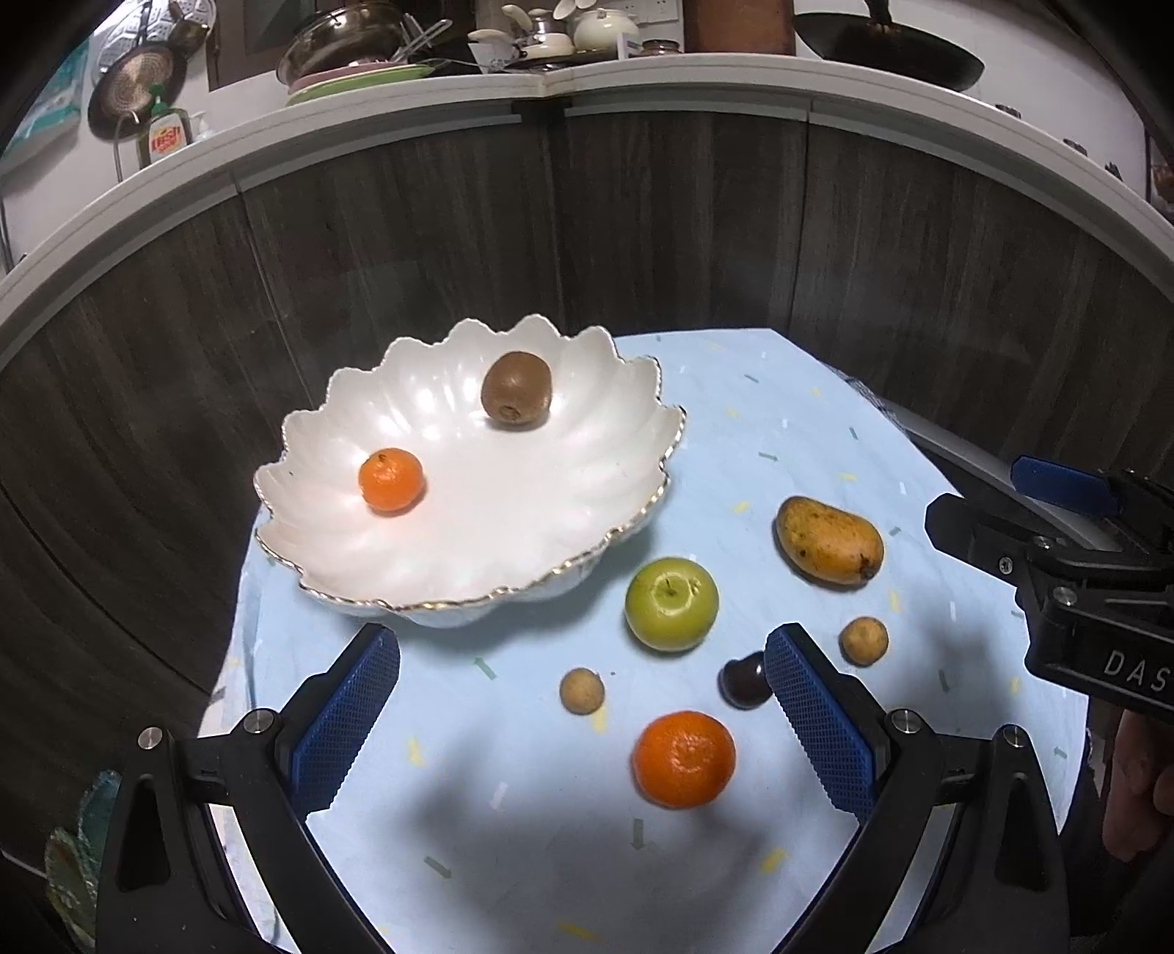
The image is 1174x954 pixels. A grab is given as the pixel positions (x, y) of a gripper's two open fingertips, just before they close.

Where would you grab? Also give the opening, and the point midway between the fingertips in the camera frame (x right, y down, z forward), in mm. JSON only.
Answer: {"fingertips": [[831, 616], [889, 675]], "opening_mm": 50, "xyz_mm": [155, 81, 206]}

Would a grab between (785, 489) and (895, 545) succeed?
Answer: No

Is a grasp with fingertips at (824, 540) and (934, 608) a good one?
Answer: No

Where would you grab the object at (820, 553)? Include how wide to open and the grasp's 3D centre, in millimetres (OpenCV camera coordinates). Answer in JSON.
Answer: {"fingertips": [[765, 517], [881, 583]], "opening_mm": 89, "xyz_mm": [150, 31, 251]}

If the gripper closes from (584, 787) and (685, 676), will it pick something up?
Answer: No

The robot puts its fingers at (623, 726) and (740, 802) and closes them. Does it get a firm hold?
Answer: Yes

